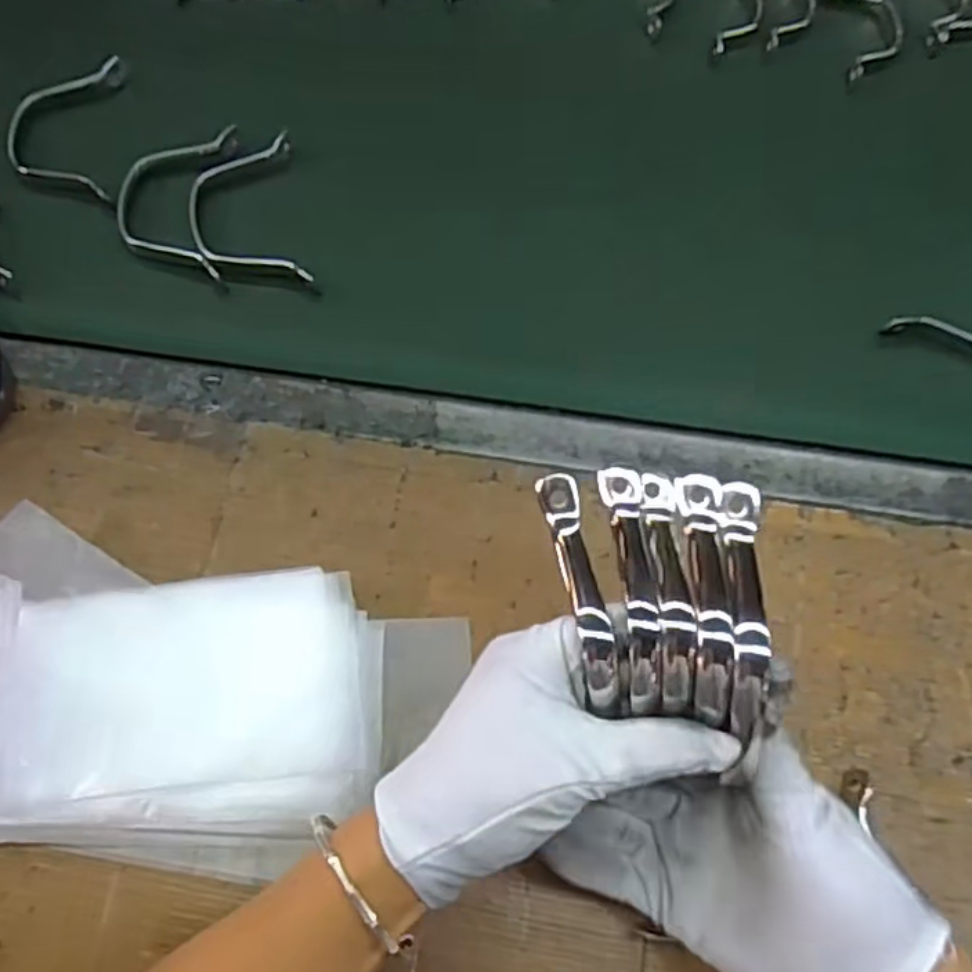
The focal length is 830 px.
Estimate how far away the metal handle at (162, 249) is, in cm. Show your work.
Endpoints: (220, 130), (220, 284)
Real span ≈ 9.9 cm
Span in the image = 284 − 130 = 154 px
Depth = focal length × real span ÷ span in the image = 830 × 9.9 ÷ 154 = 53.4 cm
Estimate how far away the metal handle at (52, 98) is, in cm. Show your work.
Endpoints: (110, 55), (110, 205)
Real span ≈ 10.2 cm
Span in the image = 205 − 55 = 150 px
Depth = focal length × real span ÷ span in the image = 830 × 10.2 ÷ 150 = 56.4 cm
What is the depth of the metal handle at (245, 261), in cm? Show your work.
Endpoints: (282, 130), (282, 277)
Real span ≈ 9.4 cm
Span in the image = 277 − 130 = 147 px
Depth = focal length × real span ÷ span in the image = 830 × 9.4 ÷ 147 = 53.1 cm
